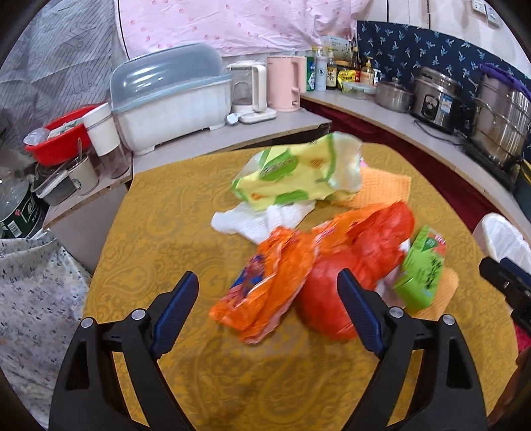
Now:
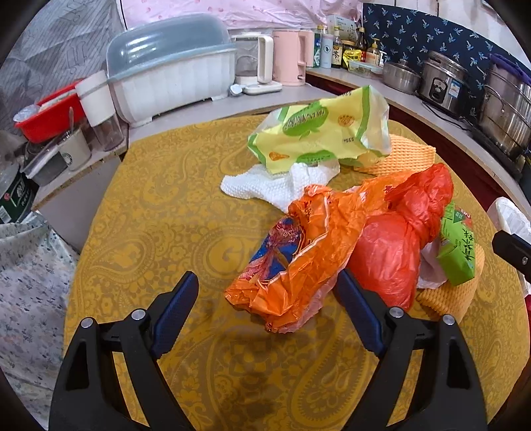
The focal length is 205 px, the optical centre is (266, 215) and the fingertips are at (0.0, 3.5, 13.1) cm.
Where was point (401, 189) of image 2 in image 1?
[361, 227]
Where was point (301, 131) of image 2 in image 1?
[276, 176]
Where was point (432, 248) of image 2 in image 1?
[394, 277]
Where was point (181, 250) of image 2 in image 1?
[177, 276]
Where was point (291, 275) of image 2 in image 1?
[249, 302]
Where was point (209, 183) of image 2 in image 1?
[202, 218]
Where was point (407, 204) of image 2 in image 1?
[360, 243]
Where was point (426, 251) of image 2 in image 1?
[389, 279]
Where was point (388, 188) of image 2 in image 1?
[354, 223]
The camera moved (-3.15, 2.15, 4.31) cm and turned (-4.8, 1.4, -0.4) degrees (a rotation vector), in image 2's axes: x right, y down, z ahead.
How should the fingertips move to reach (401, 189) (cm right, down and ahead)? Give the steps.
Match in image 1: (361, 227)
Lens distortion: too large to triangulate
Depth: about 15.7 cm
Right of the camera: about 12.3 cm
Down from the camera: about -2.4 cm
Offset = (right, down, depth) - fingertips = (12.3, -2.4, 15.7) - (0.0, 3.5, 13.1) = (12.3, -5.9, 2.6) cm
Is that point where the fingertips would close? no
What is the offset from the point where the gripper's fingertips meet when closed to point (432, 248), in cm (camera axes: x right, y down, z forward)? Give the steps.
Match in image 1: (394, 277)
Lens distortion: too large to triangulate
Depth: about 15.5 cm
Right of the camera: about 16.9 cm
Down from the camera: about 3.4 cm
Offset = (right, down, depth) - fingertips = (16.9, 3.4, 15.5) - (0.0, 3.5, 13.1) = (16.9, -0.1, 2.4) cm
Is that point where the fingertips would close? no
